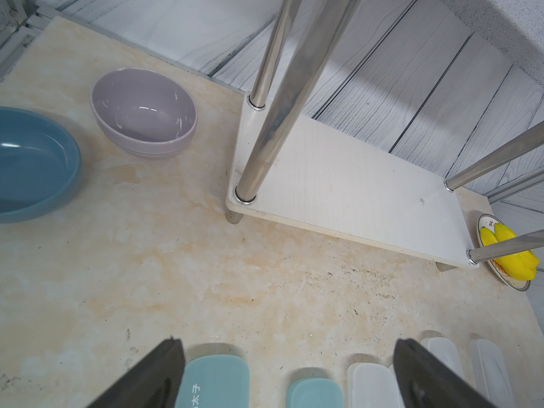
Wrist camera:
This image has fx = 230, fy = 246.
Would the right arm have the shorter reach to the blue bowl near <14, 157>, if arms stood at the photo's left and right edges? no
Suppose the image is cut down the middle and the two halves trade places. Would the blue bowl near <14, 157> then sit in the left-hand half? no
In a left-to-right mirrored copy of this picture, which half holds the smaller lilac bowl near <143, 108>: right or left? right
